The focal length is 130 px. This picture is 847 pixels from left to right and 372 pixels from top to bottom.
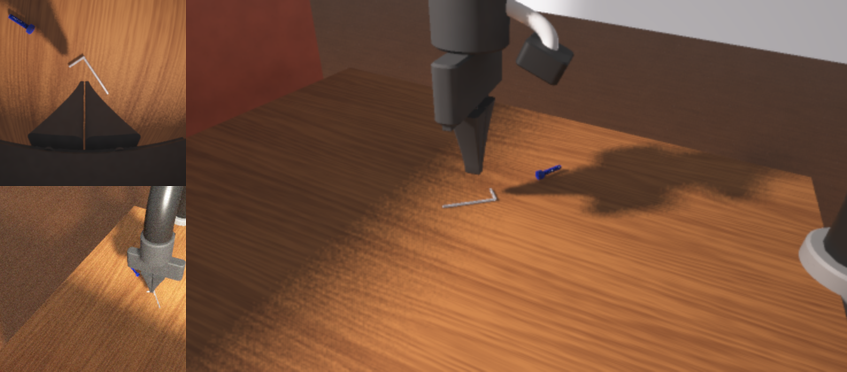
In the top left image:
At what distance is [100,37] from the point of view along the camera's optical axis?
0.140 m

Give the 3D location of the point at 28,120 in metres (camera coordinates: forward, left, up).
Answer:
(0.187, 0.102, -0.045)

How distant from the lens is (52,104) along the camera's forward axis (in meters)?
0.176

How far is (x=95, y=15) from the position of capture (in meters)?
0.127

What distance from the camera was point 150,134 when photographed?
228 millimetres

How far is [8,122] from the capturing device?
0.615 feet

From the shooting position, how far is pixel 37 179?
4.1 cm

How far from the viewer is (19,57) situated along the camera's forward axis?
140 millimetres

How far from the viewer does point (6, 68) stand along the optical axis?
144 millimetres

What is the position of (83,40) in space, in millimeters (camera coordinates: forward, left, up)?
(139, 11, 60)

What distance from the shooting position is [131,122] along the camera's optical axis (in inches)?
8.10

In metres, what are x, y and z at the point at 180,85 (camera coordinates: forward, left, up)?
(0.183, -0.147, 0.008)
